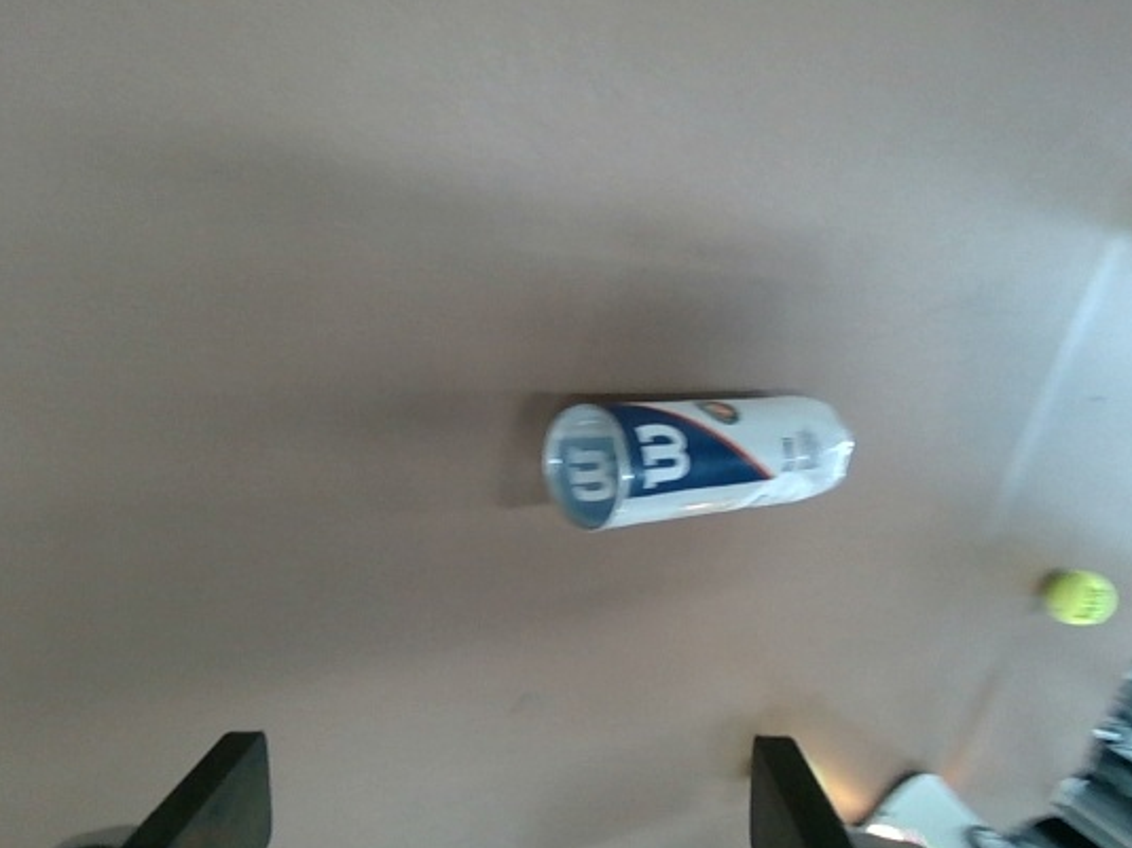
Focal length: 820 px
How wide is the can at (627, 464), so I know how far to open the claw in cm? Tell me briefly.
Something like 7.1 centimeters.
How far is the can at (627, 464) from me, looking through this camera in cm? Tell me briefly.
About 46.2 centimeters.
